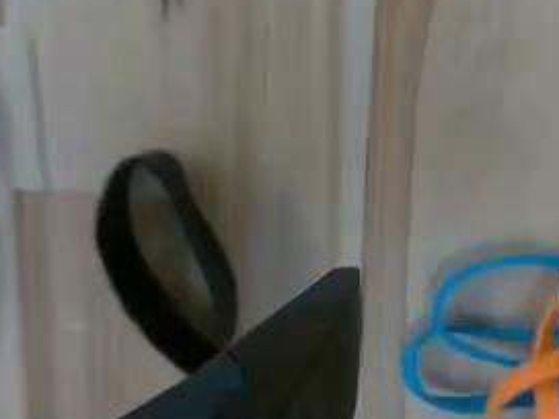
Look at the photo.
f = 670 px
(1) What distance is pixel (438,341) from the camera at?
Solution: 0.179 m
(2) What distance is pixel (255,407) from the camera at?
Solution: 0.064 m
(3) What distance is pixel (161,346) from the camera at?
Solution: 0.166 m
